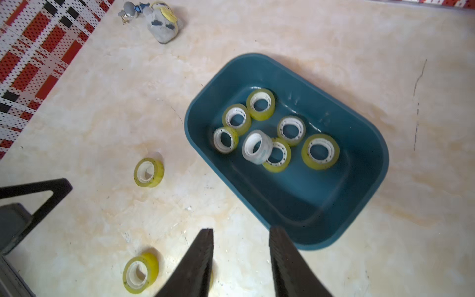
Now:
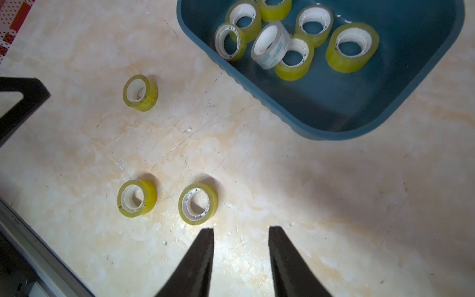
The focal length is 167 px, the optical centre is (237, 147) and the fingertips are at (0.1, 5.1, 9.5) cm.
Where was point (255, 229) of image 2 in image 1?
out of view
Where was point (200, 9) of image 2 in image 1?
[201, 115]
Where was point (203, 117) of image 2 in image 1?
[202, 197]
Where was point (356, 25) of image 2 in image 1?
[322, 136]
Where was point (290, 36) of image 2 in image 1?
[272, 140]
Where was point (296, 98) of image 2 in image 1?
[280, 188]
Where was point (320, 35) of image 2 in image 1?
[295, 140]
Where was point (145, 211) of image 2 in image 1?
[147, 286]
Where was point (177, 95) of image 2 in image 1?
[180, 175]
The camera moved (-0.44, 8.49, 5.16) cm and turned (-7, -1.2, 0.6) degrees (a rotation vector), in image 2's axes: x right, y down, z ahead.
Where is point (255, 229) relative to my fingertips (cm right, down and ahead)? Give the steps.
In image 1: out of view, so can't triangulate
Depth by eye ≈ 19.9 cm
Right of the camera ≈ 2.2 cm
Down from the camera ≈ 9.2 cm
Offset = (right, down, depth) - fingertips = (2.2, 9.2, 19.9) - (0.1, 5.1, 9.5) = (2.1, 4.1, 10.4) cm
If I closed now, would that point be between the fingertips? no
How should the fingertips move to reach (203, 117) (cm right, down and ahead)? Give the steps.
In image 1: (202, 197)
Lens distortion: small, but non-square pixels can throw off triangulation
Depth by eye ≈ 23.9 cm
Right of the camera ≈ -4.8 cm
Down from the camera ≈ -4.0 cm
Offset = (right, down, depth) - fingertips = (-4.8, -4.0, 23.9) - (0.1, 5.1, 9.5) = (-4.9, -9.1, 14.4) cm
If I closed now, would that point be between the fingertips? no
